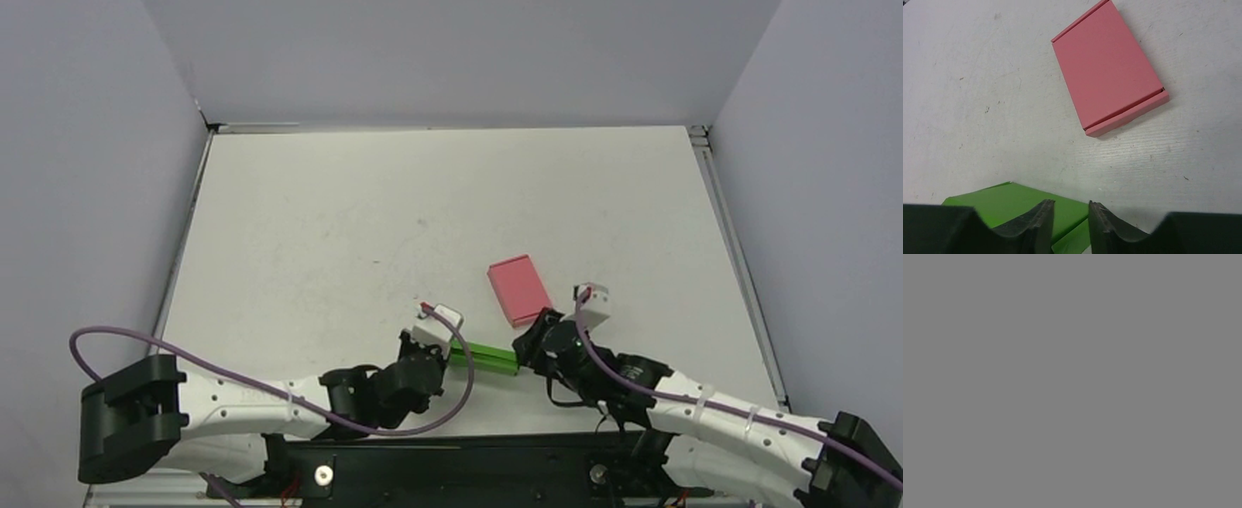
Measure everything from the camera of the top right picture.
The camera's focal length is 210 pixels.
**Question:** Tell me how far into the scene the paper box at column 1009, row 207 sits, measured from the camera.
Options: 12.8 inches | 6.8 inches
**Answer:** 6.8 inches

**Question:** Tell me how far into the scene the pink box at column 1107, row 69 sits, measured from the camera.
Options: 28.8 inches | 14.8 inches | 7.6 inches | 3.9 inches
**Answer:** 7.6 inches

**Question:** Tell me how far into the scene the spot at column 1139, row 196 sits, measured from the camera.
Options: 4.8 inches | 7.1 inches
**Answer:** 7.1 inches

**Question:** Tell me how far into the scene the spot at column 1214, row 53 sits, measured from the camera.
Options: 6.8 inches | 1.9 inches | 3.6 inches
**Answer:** 6.8 inches

